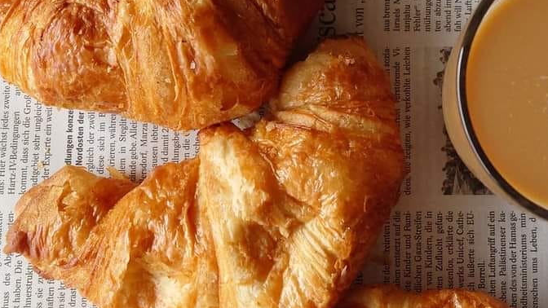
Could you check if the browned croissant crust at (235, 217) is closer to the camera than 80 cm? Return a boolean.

true

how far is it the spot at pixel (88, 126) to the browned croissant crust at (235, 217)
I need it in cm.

8.8 cm

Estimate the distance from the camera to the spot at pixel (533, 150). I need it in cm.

40.6 cm

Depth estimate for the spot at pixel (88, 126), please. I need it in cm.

46.2 cm

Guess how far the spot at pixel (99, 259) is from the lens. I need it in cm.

42.2 cm

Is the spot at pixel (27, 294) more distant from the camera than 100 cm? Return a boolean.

false

